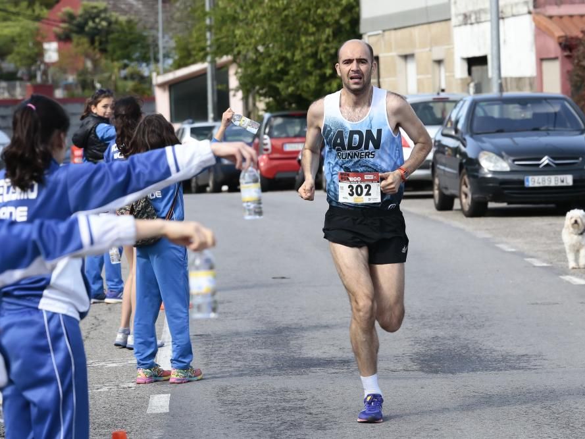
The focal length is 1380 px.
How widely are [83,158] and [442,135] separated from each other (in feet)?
31.6

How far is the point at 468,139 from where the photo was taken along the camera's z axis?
61.6ft

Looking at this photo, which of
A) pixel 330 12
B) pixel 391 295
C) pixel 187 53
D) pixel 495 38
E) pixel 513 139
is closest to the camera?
pixel 391 295

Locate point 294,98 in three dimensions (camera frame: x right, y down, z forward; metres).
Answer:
(0.06, -3.73, 42.50)

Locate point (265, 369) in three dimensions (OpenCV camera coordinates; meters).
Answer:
(-0.17, 0.93, 8.56)

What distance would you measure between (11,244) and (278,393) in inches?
157

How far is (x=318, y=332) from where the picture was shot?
9992 mm

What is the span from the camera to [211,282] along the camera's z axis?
4.25 metres

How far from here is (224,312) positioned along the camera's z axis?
11.2 meters

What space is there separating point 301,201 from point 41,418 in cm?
1973

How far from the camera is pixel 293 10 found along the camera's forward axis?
38688 mm

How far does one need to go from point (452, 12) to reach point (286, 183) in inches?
325

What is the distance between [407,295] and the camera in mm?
11872

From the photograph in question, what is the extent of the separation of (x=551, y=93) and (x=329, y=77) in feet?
67.5

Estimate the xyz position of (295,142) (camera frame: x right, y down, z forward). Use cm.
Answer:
(7, -159, 2847)

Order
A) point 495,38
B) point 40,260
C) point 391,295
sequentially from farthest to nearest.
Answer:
1. point 495,38
2. point 391,295
3. point 40,260

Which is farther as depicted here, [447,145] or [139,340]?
[447,145]

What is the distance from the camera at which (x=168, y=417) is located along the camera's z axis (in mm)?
7225

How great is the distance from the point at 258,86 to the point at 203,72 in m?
20.1

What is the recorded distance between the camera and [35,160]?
4.45 meters

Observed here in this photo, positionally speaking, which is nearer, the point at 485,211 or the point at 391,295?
the point at 391,295

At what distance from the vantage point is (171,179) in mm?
4541

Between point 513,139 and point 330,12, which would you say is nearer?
point 513,139
